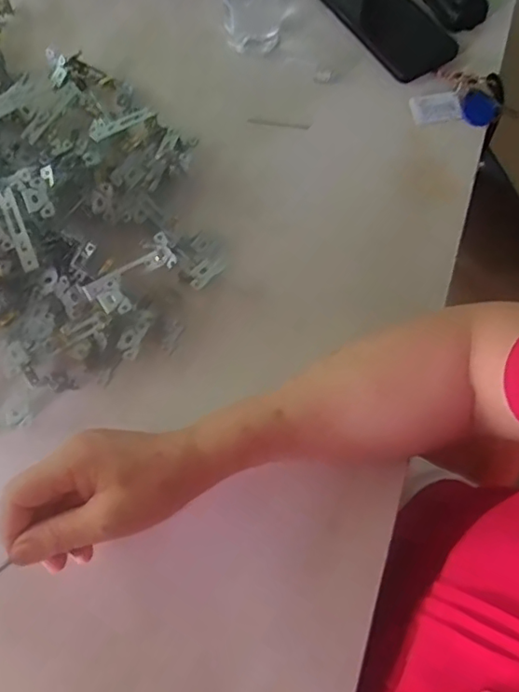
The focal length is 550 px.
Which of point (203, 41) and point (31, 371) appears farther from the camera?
point (203, 41)

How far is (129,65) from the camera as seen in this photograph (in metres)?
0.638

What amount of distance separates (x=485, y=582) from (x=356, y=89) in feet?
1.592

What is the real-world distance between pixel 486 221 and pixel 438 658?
0.705m

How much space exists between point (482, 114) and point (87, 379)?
18.57 inches

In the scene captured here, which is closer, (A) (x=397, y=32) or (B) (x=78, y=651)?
(B) (x=78, y=651)

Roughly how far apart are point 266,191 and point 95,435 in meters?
0.290

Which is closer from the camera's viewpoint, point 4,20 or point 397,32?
point 4,20

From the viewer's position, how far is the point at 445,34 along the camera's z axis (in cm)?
61.5

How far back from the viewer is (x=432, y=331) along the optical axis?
408 millimetres

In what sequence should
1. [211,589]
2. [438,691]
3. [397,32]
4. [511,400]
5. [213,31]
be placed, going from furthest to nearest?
[397,32] → [213,31] → [211,589] → [511,400] → [438,691]

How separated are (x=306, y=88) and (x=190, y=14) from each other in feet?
0.508

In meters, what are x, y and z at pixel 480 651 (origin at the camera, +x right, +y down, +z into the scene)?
(0.106, 0.146, 0.263)

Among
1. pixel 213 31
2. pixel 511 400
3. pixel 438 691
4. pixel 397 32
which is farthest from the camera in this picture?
pixel 397 32

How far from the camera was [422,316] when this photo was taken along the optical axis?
42.5cm

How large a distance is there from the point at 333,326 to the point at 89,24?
0.445 metres

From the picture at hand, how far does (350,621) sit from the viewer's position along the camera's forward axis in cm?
40.9

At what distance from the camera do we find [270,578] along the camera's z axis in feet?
1.401

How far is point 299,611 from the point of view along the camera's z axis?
0.416 m

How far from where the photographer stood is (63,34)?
0.629 meters

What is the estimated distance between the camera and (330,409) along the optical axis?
38.0cm

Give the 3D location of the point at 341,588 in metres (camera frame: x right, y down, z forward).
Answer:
(0.062, 0.184, 0.418)

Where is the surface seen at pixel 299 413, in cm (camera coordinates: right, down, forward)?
(2.8, 4.7, 38.2)
